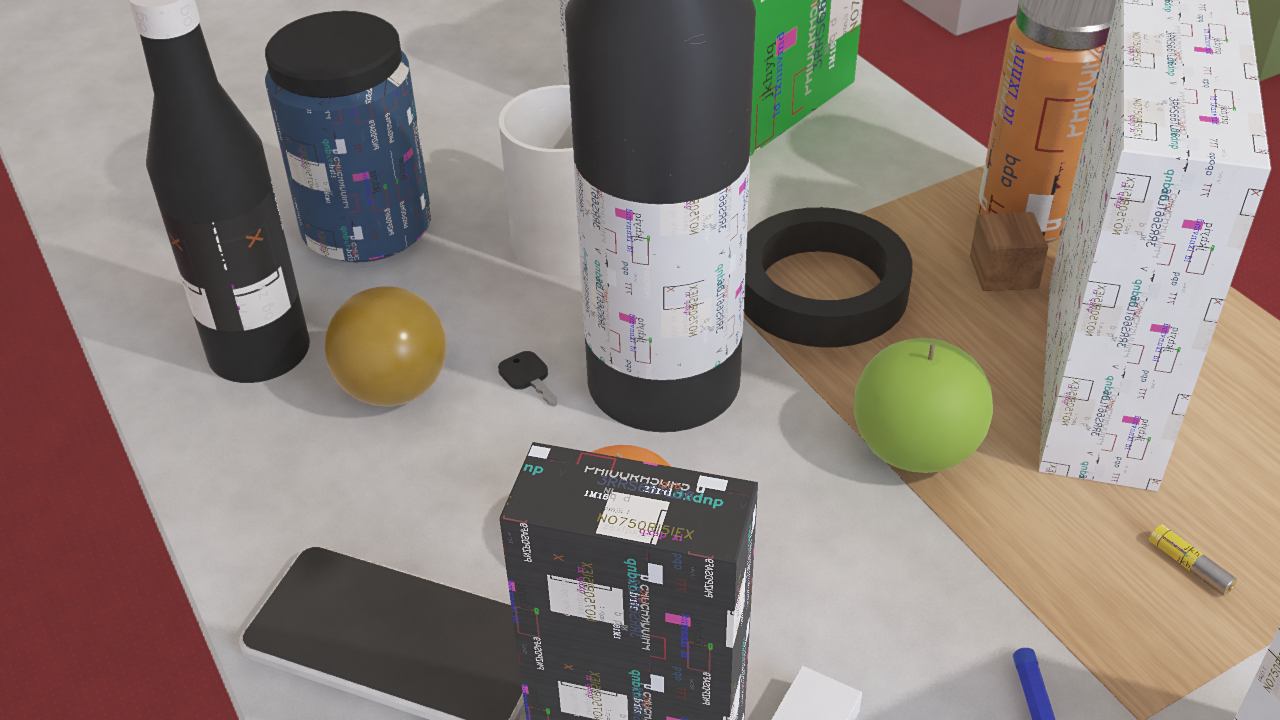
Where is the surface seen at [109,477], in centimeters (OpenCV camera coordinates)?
(-70.4, 15.6, 183.4)

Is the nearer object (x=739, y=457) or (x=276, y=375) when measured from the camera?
(x=739, y=457)

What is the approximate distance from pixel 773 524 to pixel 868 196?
0.295 metres

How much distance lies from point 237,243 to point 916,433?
0.368 meters

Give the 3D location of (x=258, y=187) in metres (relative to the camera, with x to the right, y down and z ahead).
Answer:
(-0.201, -0.091, 0.727)

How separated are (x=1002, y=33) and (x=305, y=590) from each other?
2264mm

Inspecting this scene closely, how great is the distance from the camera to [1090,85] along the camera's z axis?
79.5 cm

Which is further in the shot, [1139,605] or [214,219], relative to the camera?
[214,219]

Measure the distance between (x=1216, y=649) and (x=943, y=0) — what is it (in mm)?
2158

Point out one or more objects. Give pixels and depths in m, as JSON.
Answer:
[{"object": "jar", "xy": [1044, 108], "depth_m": 0.806}, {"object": "box", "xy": [1150, 235], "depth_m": 0.620}]

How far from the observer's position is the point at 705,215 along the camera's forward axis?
668 mm

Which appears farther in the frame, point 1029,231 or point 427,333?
point 1029,231

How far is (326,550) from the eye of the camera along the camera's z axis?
0.694 m

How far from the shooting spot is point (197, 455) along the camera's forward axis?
0.756 m

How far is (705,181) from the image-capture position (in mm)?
654

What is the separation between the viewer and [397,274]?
0.868 meters

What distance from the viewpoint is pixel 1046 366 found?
30.84 inches

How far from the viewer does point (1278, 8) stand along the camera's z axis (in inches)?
94.37
